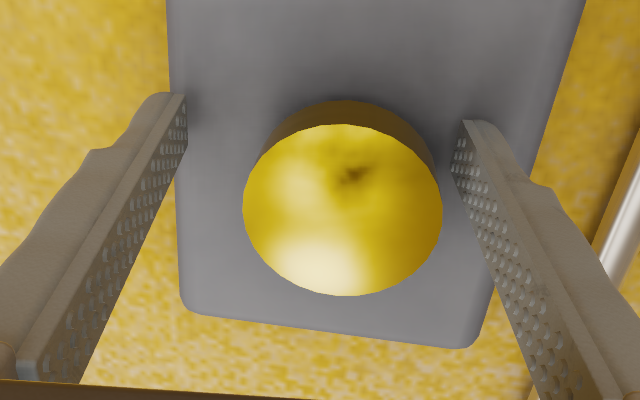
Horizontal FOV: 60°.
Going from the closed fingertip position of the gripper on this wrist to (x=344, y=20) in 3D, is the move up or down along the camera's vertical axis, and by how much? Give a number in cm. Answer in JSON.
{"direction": "up", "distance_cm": 3.0}

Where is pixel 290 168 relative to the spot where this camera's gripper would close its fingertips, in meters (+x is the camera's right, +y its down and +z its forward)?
(-0.009, 0.012, -0.020)

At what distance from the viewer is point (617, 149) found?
0.625 feet

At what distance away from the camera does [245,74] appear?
0.165 metres

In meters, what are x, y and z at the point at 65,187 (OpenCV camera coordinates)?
(-0.052, -0.003, 0.113)

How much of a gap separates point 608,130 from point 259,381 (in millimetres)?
185

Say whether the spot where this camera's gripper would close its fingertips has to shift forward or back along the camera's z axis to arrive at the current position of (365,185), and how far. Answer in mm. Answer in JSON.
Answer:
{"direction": "back", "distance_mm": 21}

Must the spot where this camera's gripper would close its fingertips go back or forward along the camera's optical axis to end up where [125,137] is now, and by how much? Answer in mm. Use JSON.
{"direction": "back", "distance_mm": 33}

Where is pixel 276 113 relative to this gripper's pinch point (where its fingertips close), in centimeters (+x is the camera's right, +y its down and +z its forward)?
(-1.4, -0.6, 0.3)

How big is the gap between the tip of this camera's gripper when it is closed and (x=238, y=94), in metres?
0.028

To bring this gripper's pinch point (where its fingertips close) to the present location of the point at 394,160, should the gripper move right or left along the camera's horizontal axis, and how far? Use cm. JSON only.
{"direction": "right", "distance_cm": 1.9}

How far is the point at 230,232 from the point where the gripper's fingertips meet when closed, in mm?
53

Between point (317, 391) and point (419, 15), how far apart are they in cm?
18.4

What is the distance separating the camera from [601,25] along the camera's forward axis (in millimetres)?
171

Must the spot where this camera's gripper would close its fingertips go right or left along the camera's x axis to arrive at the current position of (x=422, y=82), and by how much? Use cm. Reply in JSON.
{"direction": "right", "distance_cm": 2.9}

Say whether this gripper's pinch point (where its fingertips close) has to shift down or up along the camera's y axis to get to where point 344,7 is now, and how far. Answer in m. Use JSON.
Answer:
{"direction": "up", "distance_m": 0.033}

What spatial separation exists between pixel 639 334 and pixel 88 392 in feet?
0.276

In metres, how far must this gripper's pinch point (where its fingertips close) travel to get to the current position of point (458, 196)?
0.049

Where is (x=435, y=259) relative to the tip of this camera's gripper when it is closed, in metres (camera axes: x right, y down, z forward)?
(0.039, 0.041, 0.025)

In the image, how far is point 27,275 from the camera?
0.294 ft
